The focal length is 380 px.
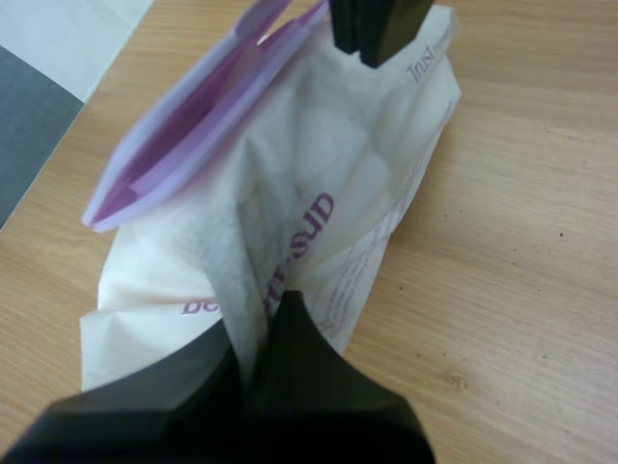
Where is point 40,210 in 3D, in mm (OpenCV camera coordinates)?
(-243, -18, 328)

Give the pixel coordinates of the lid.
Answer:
[193, 126]

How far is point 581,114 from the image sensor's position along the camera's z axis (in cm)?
17.3

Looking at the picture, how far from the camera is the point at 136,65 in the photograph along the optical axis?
35.7cm

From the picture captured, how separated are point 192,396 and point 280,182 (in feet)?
0.264

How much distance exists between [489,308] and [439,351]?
2.7 cm

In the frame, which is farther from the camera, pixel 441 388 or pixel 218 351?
pixel 441 388

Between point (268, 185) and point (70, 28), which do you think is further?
point (70, 28)

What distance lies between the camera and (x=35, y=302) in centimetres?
29.6

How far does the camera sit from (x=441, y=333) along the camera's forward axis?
6.23 inches

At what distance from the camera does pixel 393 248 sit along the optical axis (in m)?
0.178

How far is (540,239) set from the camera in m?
0.159

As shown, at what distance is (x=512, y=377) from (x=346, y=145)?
0.363ft

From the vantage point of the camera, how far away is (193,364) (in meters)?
0.082

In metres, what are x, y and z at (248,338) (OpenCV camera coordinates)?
(-0.018, 0.029, 0.101)

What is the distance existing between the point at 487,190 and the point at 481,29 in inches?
4.10

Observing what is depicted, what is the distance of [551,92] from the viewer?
182 mm

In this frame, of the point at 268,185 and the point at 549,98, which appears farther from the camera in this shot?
the point at 549,98
